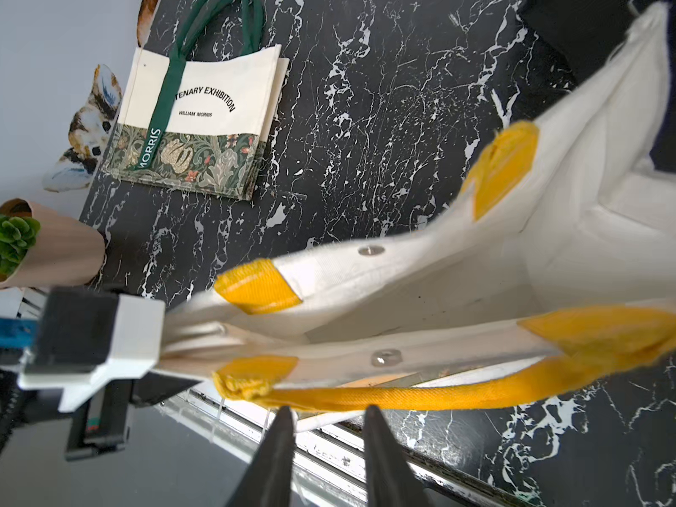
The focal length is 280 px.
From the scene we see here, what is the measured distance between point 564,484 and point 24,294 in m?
0.956

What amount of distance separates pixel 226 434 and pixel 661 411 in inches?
19.57

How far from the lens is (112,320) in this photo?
0.396 ft

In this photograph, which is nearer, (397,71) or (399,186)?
(399,186)

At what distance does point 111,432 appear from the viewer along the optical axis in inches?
6.26

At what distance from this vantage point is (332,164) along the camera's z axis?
1.440ft

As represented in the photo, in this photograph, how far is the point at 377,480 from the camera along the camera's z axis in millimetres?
70

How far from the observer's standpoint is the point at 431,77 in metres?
0.422

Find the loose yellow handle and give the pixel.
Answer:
(418, 394)

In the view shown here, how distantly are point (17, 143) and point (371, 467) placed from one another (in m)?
0.823

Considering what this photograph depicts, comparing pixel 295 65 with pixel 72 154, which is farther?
pixel 72 154

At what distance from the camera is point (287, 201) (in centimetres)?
44.9

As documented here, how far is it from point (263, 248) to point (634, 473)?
18.92 inches

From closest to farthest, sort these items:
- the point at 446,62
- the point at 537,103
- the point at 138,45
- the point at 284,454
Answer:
the point at 284,454 < the point at 537,103 < the point at 446,62 < the point at 138,45

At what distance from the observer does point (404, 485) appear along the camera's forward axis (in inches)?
2.57

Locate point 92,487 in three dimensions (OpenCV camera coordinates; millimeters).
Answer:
(-399, 355, 443)

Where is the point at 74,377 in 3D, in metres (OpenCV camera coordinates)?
(-0.114, 0.050, 0.118)

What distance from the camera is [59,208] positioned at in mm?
609
